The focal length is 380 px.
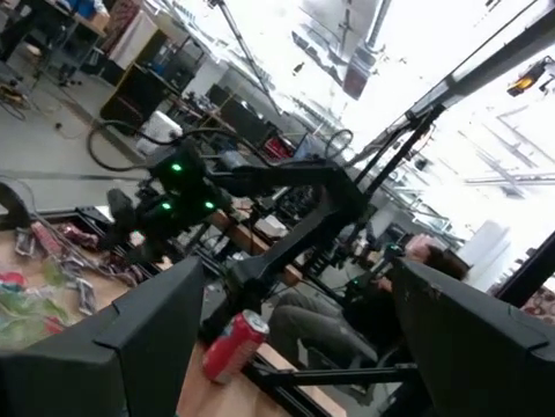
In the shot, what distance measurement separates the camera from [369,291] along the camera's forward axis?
75.47 inches

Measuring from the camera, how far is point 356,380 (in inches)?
27.40

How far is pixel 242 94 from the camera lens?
5.228 metres

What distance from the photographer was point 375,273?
194.3 cm

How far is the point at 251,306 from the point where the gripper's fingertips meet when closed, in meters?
0.627

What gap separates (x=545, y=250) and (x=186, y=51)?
5.325m

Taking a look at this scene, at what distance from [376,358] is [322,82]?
4.089 m

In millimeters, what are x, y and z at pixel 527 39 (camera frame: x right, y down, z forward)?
(1169, -786, 1767)

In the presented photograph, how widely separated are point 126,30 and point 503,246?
556.5 cm

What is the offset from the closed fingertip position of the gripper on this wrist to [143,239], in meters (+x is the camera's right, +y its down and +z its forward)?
(-0.230, 0.031, 0.507)

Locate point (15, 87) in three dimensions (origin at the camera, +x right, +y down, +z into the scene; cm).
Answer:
(-270.5, -124.7, 377.0)

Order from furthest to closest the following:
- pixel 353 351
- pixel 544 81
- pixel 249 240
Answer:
1. pixel 544 81
2. pixel 353 351
3. pixel 249 240

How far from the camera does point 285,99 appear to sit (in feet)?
17.118

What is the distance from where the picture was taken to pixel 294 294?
2.122 m

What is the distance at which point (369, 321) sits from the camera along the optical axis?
196.5cm

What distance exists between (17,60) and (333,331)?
4.852m

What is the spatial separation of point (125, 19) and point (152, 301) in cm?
598.9

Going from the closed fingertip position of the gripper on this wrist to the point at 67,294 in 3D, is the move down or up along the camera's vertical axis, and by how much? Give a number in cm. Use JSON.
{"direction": "down", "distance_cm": 11.2}

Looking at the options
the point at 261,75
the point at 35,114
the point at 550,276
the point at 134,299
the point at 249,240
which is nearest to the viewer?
the point at 134,299

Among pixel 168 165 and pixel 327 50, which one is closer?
pixel 168 165

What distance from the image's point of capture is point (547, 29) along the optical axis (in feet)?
5.414

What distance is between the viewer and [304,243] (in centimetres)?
72.2

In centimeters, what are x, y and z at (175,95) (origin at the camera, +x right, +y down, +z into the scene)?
(-141.3, -155.2, 513.0)

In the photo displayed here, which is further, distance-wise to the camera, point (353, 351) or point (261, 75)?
point (261, 75)

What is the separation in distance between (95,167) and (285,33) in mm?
3137

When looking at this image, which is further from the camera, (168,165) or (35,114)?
(35,114)

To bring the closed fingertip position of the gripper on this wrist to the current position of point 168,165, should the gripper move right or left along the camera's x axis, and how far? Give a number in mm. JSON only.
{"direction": "left", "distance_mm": 162}
